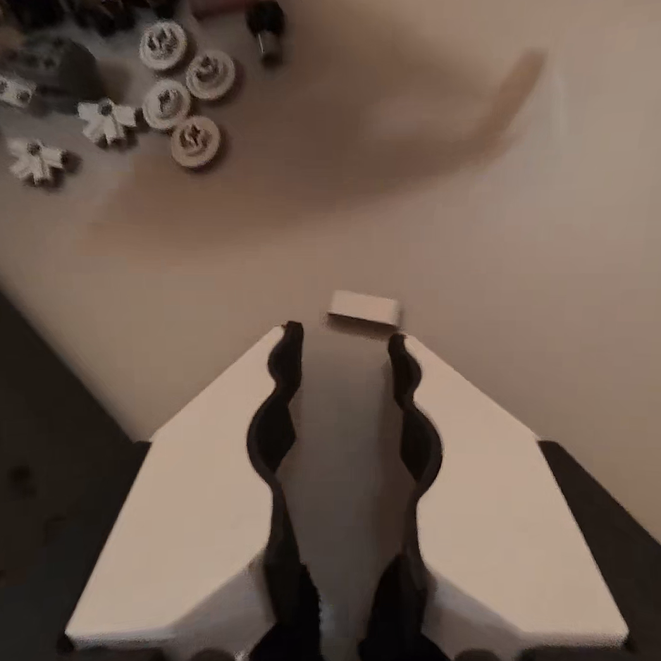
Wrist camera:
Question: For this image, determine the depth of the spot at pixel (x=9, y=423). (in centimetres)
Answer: Around 16.5 centimetres.

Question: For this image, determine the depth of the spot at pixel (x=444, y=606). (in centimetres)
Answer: Around 6.4 centimetres.

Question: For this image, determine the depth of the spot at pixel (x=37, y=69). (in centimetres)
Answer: Around 19.2 centimetres.

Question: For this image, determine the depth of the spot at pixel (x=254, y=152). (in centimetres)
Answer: Around 19.1 centimetres.

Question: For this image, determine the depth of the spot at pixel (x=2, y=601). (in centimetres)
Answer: Around 6.5 centimetres.

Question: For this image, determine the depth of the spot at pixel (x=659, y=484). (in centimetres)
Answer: Around 13.3 centimetres.

